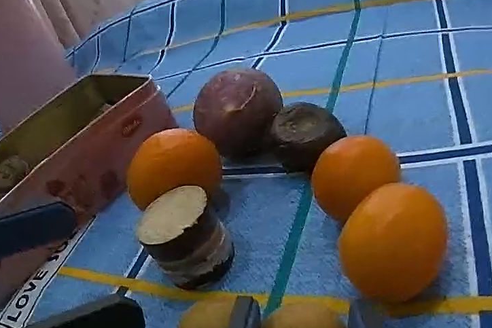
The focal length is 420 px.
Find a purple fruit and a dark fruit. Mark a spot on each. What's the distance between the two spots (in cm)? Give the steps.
Purple fruit: pixel (236, 106), depth ≈ 20.0 cm
Dark fruit: pixel (301, 131), depth ≈ 19.7 cm
Offset across the image ≈ 3.4 cm
Depth offset = 20.0 - 19.7 = 0.3 cm
Straight-line distance = sqrt(offset across the image^2 + depth offset^2) = sqrt(3.4^2 + 0.3^2) = 3.4 cm
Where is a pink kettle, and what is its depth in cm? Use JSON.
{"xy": [10, 66], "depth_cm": 43.5}
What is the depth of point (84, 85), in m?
0.338
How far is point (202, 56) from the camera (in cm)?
40.0
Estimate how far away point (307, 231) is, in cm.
17.4
